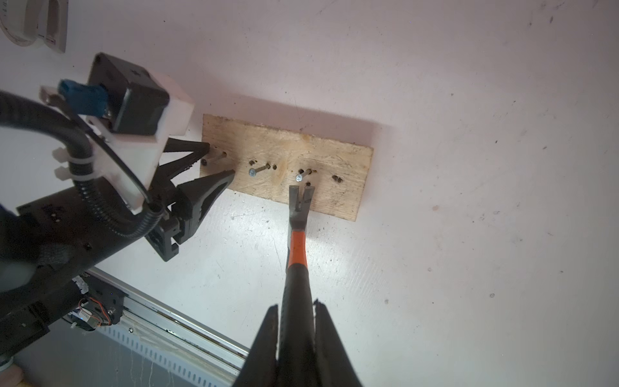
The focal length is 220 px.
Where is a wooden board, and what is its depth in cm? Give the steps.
Location: (293, 151)
Edge pixels: (274, 200), (289, 131)
Size in pixels = sqrt((289 - 274)**2 + (200 - 131)**2) = 71 px
True size ~ 7.8 cm
Depth = focal length * true size / size in pixels = 220 * 7.8 / 71 = 24.2 cm
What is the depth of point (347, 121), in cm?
26.3
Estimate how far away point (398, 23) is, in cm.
23.3
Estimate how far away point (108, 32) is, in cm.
30.5
